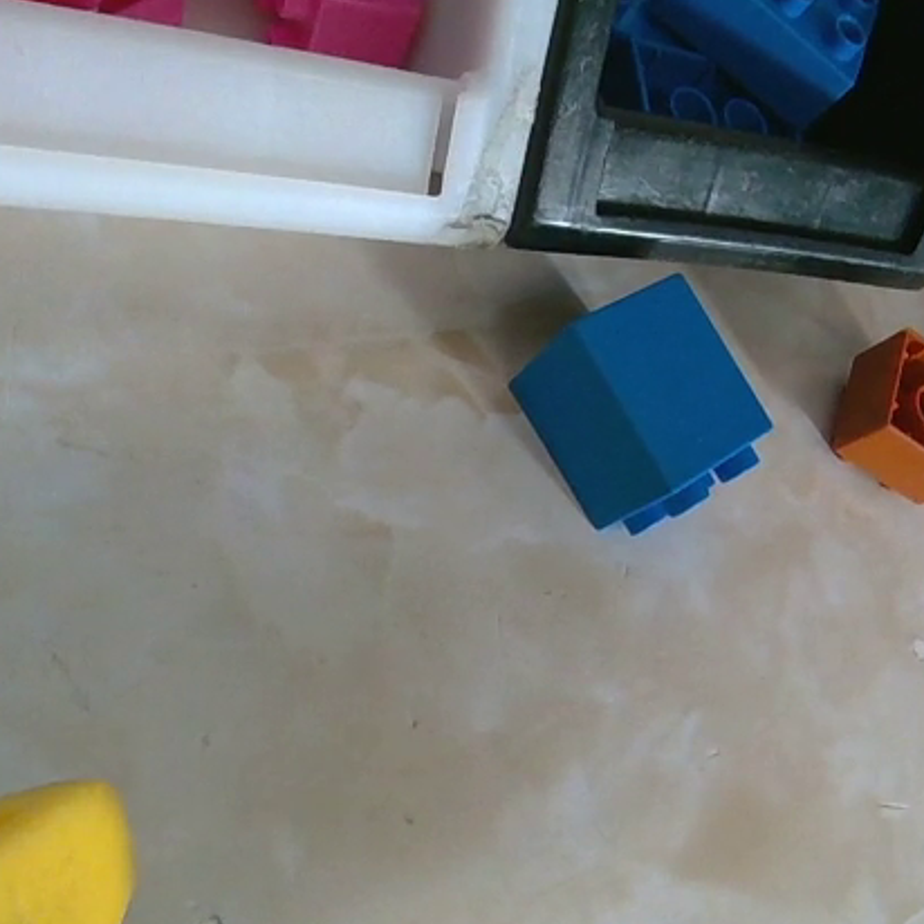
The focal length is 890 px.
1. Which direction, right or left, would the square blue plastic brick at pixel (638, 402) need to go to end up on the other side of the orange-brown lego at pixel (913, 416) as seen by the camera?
right
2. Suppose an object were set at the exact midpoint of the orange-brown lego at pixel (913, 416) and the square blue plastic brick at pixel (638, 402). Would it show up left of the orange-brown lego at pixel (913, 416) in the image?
yes
